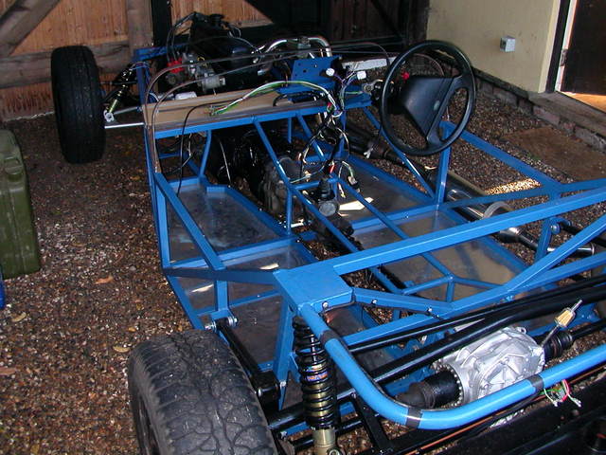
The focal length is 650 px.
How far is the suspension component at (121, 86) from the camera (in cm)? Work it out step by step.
Endpoints: (130, 64), (109, 113)
Physical span ≈ 28.0 cm
Span in the image = √((130 - 109)² + (113 - 64)²) = 53 px
Distance = focal length · physical span / span in the image = 650 · 28.0 / 53 = 343.4 cm
